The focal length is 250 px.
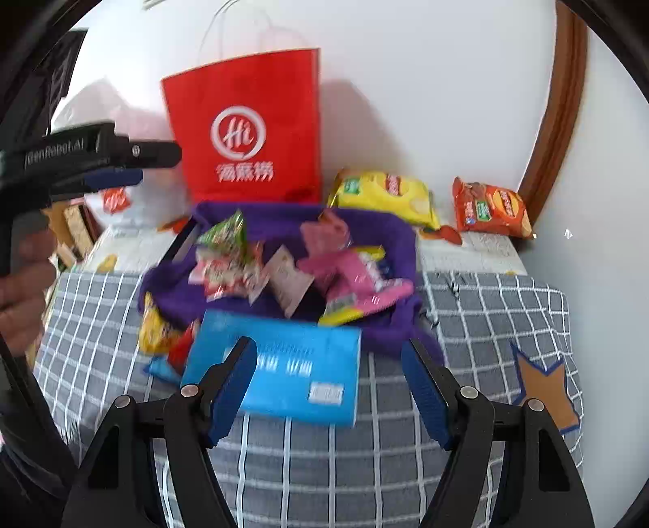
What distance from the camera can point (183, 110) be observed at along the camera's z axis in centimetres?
25.6

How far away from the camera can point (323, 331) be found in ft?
0.70

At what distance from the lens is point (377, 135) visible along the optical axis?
1.325 feet

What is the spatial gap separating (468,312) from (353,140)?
352 millimetres

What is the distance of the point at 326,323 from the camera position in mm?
252

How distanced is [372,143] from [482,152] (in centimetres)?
23.3

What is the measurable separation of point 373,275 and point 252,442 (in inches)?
8.10

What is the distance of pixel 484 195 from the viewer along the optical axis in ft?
1.31

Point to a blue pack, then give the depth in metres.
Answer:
(292, 366), 0.192 metres

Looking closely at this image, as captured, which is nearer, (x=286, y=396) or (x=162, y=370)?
(x=286, y=396)

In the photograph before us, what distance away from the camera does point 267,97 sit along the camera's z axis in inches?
9.96

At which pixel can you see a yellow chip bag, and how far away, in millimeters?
[385,195], 388 millimeters

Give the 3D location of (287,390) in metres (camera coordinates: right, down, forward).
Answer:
(-0.033, 0.089, 0.180)

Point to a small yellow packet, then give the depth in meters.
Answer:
[156,325], 0.222 meters

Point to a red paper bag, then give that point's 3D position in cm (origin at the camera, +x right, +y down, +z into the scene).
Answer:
(248, 130), at (-11.4, -20.3, 29.2)

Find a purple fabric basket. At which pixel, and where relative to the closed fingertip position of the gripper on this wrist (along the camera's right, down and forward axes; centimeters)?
(284,219), offset (-7.2, -12.5, 25.4)

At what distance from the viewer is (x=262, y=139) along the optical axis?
0.992ft

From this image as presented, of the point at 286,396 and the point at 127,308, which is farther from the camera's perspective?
the point at 127,308

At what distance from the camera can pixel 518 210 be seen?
385mm

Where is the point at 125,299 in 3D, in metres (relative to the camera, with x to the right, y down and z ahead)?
(-0.308, 0.035, 0.283)

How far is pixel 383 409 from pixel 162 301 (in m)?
0.28
